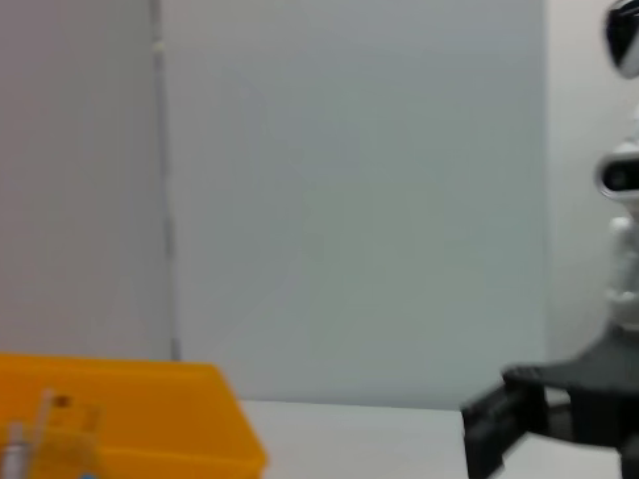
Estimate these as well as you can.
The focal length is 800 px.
depth of the bin at (136, 425)
Answer:
56.8 cm
Is the point at (469, 23) at less than 40 cm from the camera? Write 1 for yes and 0 for no.
Answer:
0
depth from camera for the point at (586, 267)
Answer:
182.2 cm
Compute the depth of the point at (95, 51) in camera coordinates.
Answer:
77.1 cm
Depth of the point at (444, 154) from the viewer?
Answer:
83.8 cm
What is the depth value of the point at (279, 296)?
Answer:
89.8 cm
What's the straight distance from the point at (469, 23) over to the point at (95, 51)?
Answer:
36.7 cm
